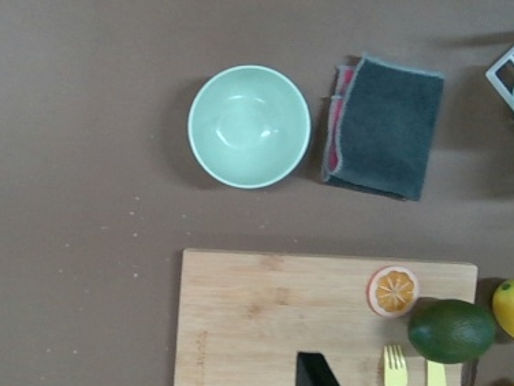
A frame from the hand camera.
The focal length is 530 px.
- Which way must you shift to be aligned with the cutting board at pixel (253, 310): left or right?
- Right.
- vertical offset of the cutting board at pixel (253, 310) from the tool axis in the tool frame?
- Down 5.4 in.
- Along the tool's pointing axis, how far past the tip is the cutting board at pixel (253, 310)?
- 15.5 in.
